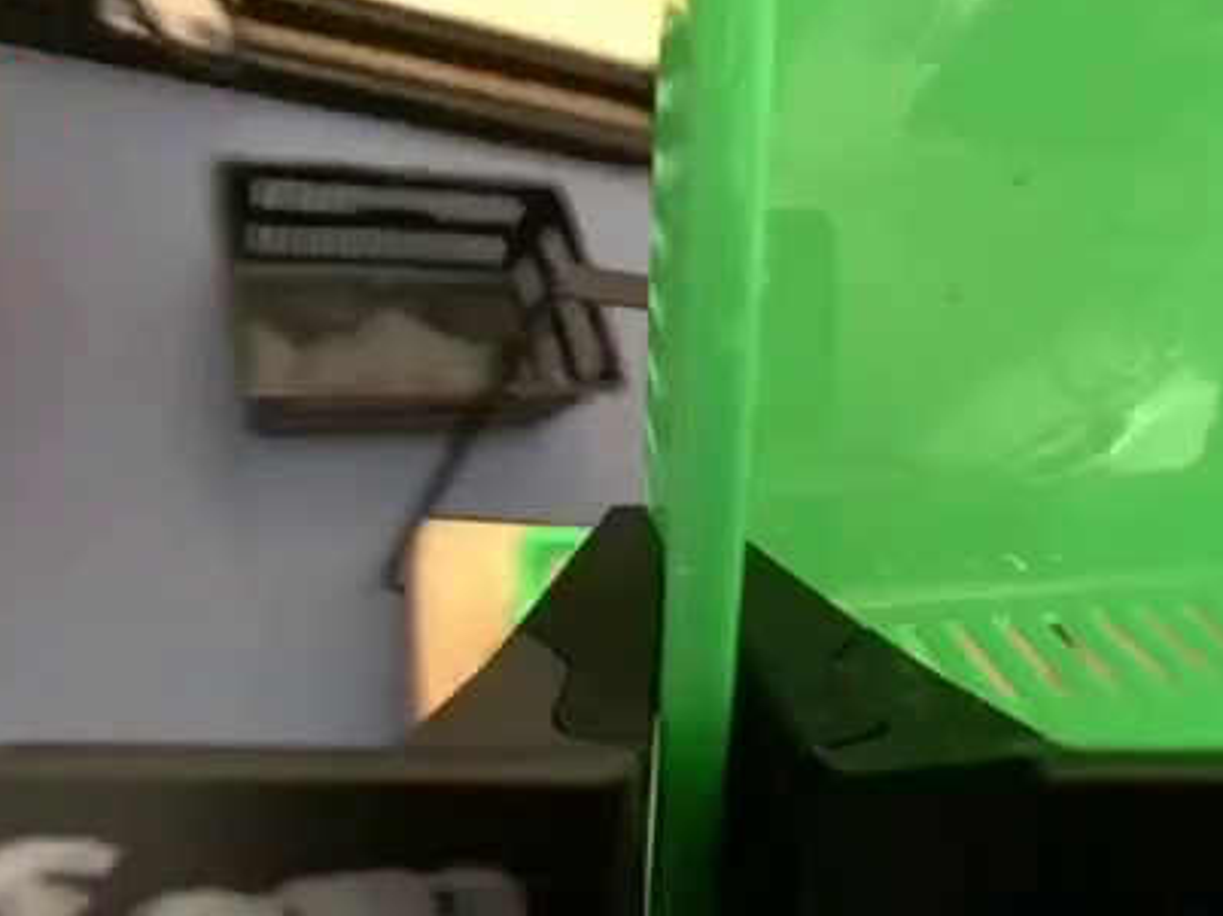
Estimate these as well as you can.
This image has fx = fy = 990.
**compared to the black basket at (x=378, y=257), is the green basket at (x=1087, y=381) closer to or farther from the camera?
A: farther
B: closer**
B

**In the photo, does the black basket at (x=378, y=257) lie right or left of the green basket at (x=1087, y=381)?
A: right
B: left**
B

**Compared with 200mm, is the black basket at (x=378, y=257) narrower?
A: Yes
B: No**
A

